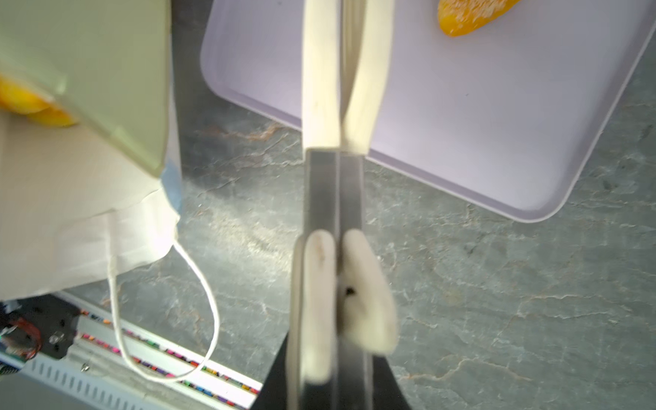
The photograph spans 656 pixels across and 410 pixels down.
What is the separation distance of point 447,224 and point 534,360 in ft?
0.581

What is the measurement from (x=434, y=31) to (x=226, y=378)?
0.438 metres

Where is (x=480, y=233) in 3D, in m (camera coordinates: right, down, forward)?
(0.160, 0.027, 0.266)

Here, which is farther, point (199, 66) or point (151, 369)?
point (151, 369)

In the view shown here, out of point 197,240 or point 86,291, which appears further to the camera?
point 86,291

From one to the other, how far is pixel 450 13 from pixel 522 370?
357 millimetres

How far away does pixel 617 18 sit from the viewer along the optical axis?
0.215 m

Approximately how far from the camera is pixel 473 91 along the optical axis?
237 mm

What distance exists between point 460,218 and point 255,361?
0.286 meters

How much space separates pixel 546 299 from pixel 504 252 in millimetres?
68

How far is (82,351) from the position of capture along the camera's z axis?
1.101ft

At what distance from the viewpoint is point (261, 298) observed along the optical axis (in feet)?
0.985

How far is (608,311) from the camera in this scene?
0.891 ft

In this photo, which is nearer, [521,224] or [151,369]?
[521,224]

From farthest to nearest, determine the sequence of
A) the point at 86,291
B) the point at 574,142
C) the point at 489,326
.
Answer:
1. the point at 86,291
2. the point at 489,326
3. the point at 574,142

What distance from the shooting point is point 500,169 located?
0.249m

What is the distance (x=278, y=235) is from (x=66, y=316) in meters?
0.294

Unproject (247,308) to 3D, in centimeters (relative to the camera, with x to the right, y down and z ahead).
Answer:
(-9.5, 11.4, 30.4)

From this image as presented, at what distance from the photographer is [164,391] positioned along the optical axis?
33.8 cm

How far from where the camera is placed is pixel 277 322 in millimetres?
304

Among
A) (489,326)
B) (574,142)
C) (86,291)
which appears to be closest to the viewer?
(574,142)

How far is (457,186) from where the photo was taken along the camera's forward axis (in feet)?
0.839

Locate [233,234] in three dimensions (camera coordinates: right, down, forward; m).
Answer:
(-0.108, 0.031, 0.288)
